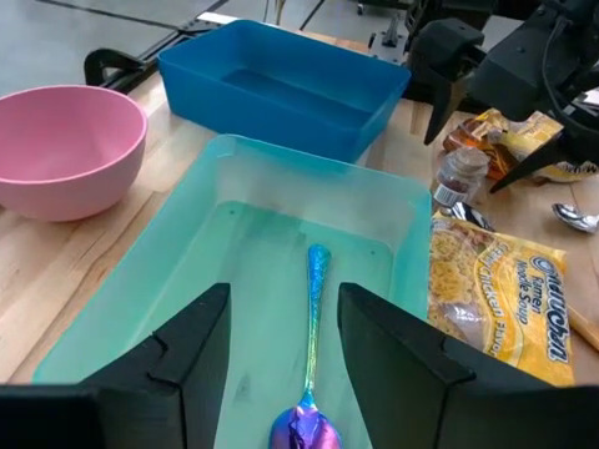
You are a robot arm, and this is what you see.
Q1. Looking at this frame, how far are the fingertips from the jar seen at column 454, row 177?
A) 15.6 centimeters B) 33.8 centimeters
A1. B

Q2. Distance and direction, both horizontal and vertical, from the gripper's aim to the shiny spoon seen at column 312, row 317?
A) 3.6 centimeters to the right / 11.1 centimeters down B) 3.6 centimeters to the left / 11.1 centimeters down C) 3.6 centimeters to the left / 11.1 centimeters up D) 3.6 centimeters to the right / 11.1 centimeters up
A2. A

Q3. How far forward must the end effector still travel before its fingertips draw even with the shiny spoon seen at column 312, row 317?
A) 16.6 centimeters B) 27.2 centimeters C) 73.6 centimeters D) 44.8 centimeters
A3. A

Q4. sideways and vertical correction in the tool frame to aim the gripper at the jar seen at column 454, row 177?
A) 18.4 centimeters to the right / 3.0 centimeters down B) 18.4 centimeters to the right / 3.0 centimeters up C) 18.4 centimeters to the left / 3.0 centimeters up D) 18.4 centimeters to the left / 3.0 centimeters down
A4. A

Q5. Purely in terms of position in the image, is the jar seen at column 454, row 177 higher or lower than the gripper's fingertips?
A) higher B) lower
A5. A

